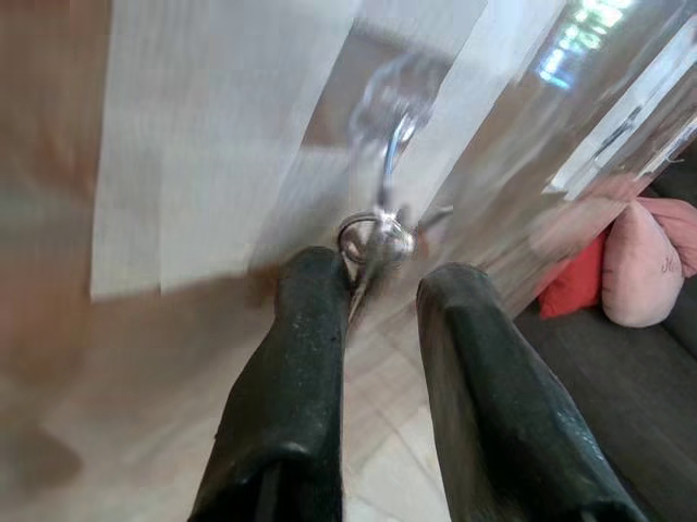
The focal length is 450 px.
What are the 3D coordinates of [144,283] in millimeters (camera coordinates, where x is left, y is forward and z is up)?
(40, 86, -5)

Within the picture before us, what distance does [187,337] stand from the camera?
10.8 cm

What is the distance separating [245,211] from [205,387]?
0.070 m

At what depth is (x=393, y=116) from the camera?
0.324ft

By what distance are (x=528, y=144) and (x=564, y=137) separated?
1.49 inches

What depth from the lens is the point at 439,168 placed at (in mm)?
130

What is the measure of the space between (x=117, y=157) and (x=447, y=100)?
0.076 meters

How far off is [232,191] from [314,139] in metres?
0.019

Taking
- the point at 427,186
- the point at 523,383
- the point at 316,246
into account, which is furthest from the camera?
the point at 427,186

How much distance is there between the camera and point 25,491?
4.48 inches

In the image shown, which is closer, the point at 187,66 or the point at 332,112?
the point at 187,66

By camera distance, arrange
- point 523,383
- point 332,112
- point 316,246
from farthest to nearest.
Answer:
point 316,246, point 332,112, point 523,383

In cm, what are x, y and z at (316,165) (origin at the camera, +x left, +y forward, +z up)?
(0.7, 9.4, 2.0)

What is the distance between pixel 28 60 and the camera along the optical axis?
50 mm

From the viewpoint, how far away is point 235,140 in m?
0.076

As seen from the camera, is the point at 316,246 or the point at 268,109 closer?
the point at 268,109

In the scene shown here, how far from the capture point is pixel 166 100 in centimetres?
6.3

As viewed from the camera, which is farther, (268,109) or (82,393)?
(82,393)

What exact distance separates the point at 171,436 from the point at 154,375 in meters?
0.047

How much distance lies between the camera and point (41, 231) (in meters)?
0.065

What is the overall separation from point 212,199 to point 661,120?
35.1 cm

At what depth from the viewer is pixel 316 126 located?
86mm

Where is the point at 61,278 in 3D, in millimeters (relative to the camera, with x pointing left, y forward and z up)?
(48, 73, -3)
